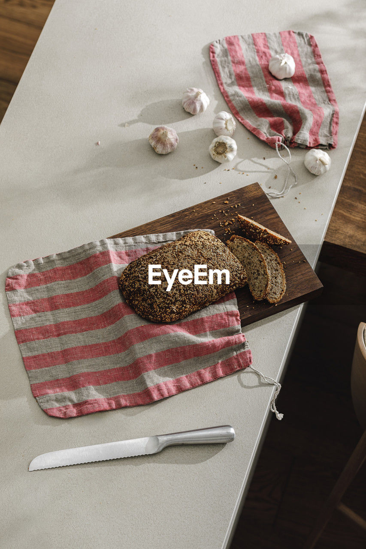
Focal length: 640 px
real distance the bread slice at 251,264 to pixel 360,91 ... 527 mm.
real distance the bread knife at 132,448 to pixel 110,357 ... 148 mm.
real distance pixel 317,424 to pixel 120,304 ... 812 mm.
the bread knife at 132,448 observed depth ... 975 mm.
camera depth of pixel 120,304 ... 1044 mm.
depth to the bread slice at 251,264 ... 1101 mm.
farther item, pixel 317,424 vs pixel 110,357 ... Pixel 317,424.
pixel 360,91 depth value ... 1365 mm.
